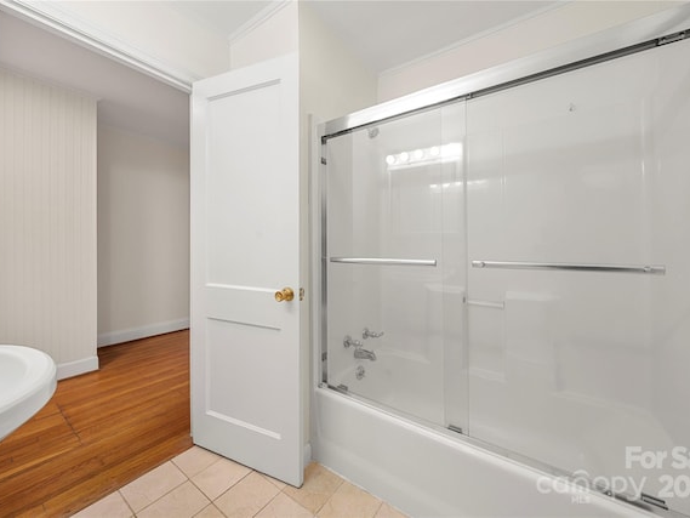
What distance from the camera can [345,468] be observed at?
1.49 meters

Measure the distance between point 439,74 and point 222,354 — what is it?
2.23 meters

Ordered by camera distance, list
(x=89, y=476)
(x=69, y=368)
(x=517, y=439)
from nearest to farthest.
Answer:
1. (x=517, y=439)
2. (x=89, y=476)
3. (x=69, y=368)

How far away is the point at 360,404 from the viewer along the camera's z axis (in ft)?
4.82

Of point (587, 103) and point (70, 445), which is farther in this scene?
point (70, 445)

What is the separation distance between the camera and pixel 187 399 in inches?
89.4

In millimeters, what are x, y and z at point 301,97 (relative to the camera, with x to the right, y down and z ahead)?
(-222, -846, 1580)

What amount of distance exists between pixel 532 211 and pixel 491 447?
1.20 metres

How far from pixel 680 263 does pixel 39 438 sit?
3.32 metres

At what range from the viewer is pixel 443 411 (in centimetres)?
138

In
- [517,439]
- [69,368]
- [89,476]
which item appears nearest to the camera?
[517,439]

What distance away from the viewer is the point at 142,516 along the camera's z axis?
4.31 ft

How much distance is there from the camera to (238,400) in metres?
1.59

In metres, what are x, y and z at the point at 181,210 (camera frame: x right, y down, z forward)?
(-2.13, -0.64, 4.06)

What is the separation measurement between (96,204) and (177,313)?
166cm

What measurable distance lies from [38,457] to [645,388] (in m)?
3.00

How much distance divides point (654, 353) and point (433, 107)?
1431mm

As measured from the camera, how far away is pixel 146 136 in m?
3.65

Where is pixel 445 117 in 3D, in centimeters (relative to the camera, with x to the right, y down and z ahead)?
(49, -69, 142)

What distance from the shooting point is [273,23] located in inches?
66.5

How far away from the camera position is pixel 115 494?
1.43 meters

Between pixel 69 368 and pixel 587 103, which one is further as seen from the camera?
pixel 69 368
